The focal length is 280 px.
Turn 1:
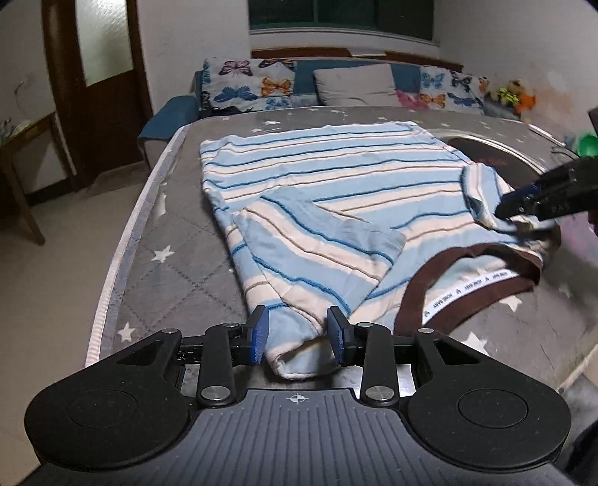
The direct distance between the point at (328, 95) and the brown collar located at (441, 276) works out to 187 cm.
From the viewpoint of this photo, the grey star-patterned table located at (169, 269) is 23 cm away.
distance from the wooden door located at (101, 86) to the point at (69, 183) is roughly 90 cm
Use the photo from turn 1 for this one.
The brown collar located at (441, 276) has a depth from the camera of 20 cm.
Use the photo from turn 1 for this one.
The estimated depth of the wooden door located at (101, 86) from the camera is 163 cm.
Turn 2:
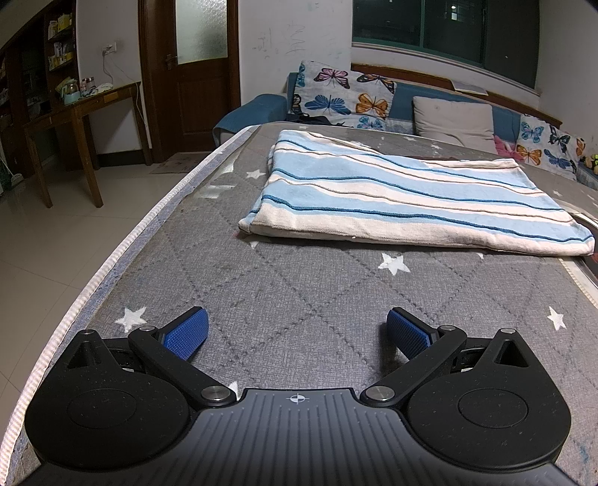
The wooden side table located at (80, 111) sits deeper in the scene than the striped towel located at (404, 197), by 98 cm.
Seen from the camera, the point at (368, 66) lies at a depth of 169 cm.
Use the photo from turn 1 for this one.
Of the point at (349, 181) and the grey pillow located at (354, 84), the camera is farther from the grey pillow located at (354, 84).
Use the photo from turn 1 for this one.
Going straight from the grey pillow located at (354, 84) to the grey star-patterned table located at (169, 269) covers 193 cm.
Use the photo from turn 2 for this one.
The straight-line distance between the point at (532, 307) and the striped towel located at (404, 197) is 16 cm.
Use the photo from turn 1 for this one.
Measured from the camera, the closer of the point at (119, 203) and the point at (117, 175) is the point at (119, 203).
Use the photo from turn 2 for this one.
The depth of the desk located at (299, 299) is 18 cm.
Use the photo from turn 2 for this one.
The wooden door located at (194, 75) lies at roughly 194 cm from the camera.
